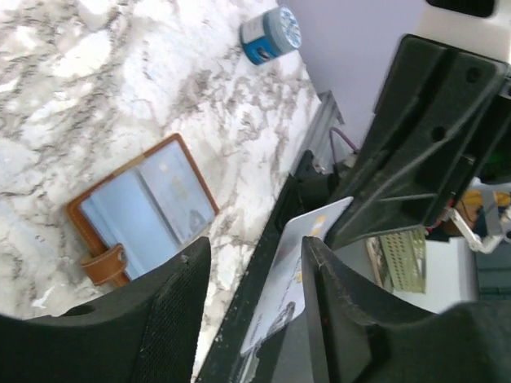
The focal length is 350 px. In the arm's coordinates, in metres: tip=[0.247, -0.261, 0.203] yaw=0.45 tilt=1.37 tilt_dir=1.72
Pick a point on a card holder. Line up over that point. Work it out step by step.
Card holder: at (124, 215)
Spot straight below the gripper: (35, 275)
Offset right in the image ~ 0.052 m
Offset up in the image ~ 0.054 m
Image right, in the arm's axes = (cos(yaw), sin(yaw)) = (cos(0.45), sin(0.45)) = (0.900, 0.435)
Image up, in the arm's axes = (-sin(yaw), cos(yaw)) = (-0.435, 0.900)
Move = offset right * image right + offset up * image up = 0.052 * (0.900, 0.435) + 0.054 * (-0.435, 0.900) = (0.023, 0.071) m
New position = tip + move = (0.247, -0.261) + (0.023, 0.071) = (0.270, -0.190) m
Length of the move = sqrt(0.023**2 + 0.071**2) = 0.075 m
Lined up to begin with (within 0.02 m)? 0.075 >= 0.02, so no
